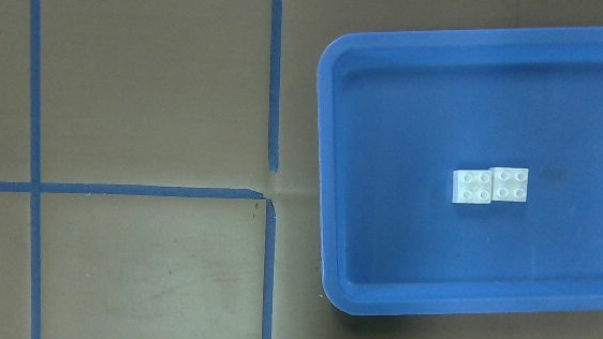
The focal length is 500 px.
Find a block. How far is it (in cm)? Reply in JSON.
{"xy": [471, 183], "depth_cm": 47.8}
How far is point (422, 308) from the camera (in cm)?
47.7
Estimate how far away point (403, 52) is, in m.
0.47
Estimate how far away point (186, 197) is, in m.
0.50
